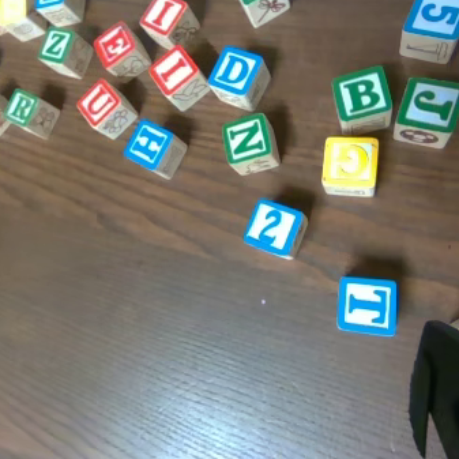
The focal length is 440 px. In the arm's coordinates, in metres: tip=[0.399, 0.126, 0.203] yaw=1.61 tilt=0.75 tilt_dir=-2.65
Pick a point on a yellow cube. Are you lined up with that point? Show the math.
Yellow cube: pixel (352, 151)
Where the gripper would land if lowered straight down: (301, 335)
Offset right in the picture ≈ 0.039 m
Offset up in the picture ≈ 0.108 m
Picture right, in the arm's axes = (cos(yaw), sin(yaw)) = (cos(1.61), sin(1.61)) = (-0.039, 0.999)
Picture up, in the arm's axes = (-sin(yaw), cos(yaw)) = (-0.999, -0.039)
Move = offset right × picture right + offset up × picture up = 0.039 × (-0.039, 0.999) + 0.108 × (-0.999, -0.039) = (-0.109, 0.035) m
New position = tip + move = (0.399, 0.126) + (-0.109, 0.035) = (0.290, 0.161) m
Length of the move = √((-0.109)² + 0.035²) = 0.114 m
Lined up (within 0.02 m)? 0.114 ≥ 0.02, so no
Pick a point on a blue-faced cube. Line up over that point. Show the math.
Blue-faced cube: pixel (367, 294)
Where the gripper would land if lowered straight down: (301, 335)
Offset right in the picture ≈ 0.041 m
Offset up in the picture ≈ 0.024 m
Picture right, in the arm's axes = (cos(yaw), sin(yaw)) = (cos(1.61), sin(1.61)) = (-0.039, 0.999)
Picture up, in the arm's axes = (-sin(yaw), cos(yaw)) = (-0.999, -0.039)
Move = offset right × picture right + offset up × picture up = 0.041 × (-0.039, 0.999) + 0.024 × (-0.999, -0.039) = (-0.026, 0.040) m
New position = tip + move = (0.399, 0.126) + (-0.026, 0.040) = (0.373, 0.166) m
Length of the move = √((-0.026)² + 0.040²) = 0.048 m
Lined up before moving (within 0.02 m)? 0.048 ≥ 0.02, so no
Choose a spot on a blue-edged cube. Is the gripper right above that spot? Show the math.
Blue-edged cube: pixel (443, 4)
Where the gripper would land if lowered straight down: (301, 335)
Offset right in the picture ≈ 0.096 m
Offset up in the picture ≈ 0.190 m
Picture right, in the arm's axes = (cos(yaw), sin(yaw)) = (cos(1.61), sin(1.61)) = (-0.039, 0.999)
Picture up, in the arm's axes = (-sin(yaw), cos(yaw)) = (-0.999, -0.039)
Move = offset right × picture right + offset up × picture up = 0.096 × (-0.039, 0.999) + 0.190 × (-0.999, -0.039) = (-0.194, 0.088) m
New position = tip + move = (0.399, 0.126) + (-0.194, 0.088) = (0.205, 0.214) m
Length of the move = √((-0.194)² + 0.088²) = 0.213 m
Lined up (within 0.02 m)? 0.213 ≥ 0.02, so no
